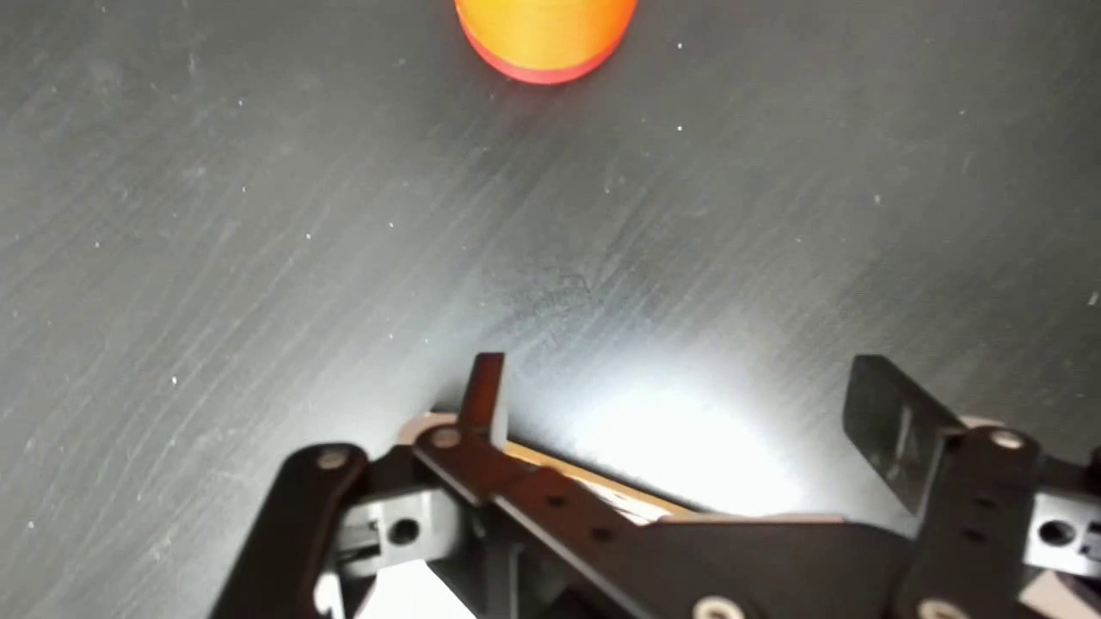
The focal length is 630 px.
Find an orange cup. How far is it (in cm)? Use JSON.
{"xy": [544, 39], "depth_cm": 23.7}
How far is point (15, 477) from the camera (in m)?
0.276
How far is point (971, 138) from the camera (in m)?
0.285
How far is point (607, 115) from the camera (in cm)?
27.7
